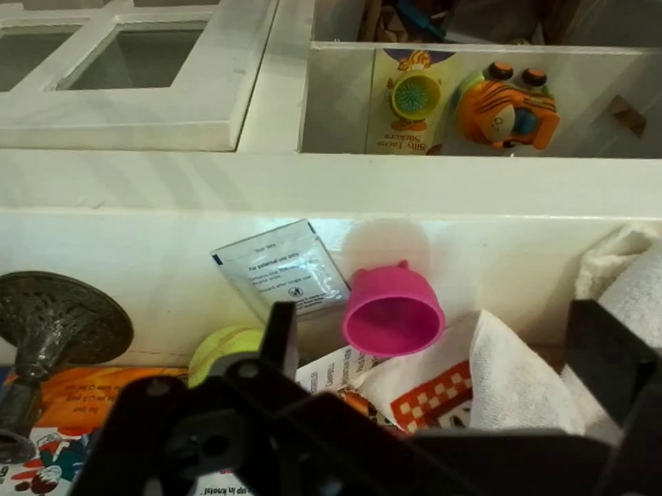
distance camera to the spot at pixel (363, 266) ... 0.303 meters
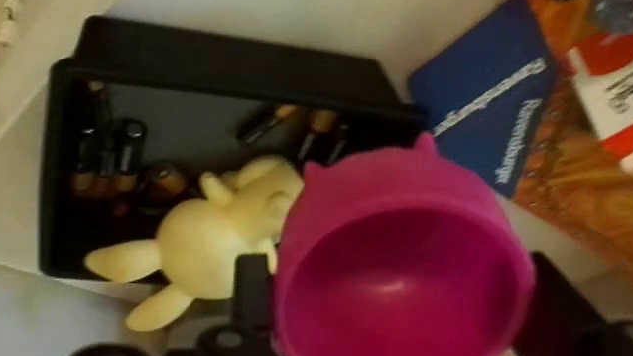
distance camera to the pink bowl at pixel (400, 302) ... 0.182 meters
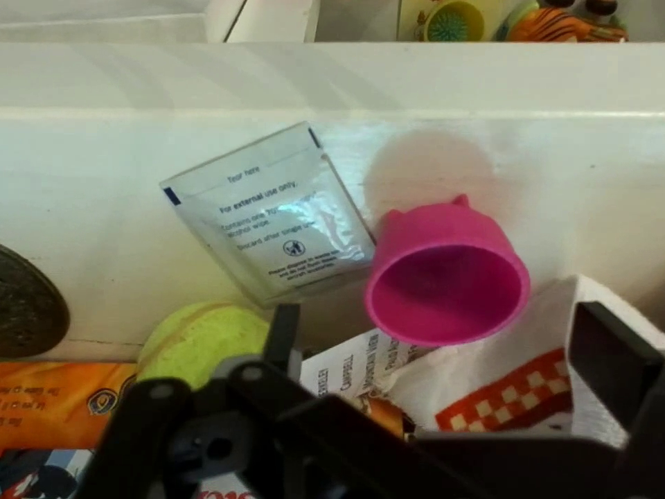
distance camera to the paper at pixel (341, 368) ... 0.216 meters
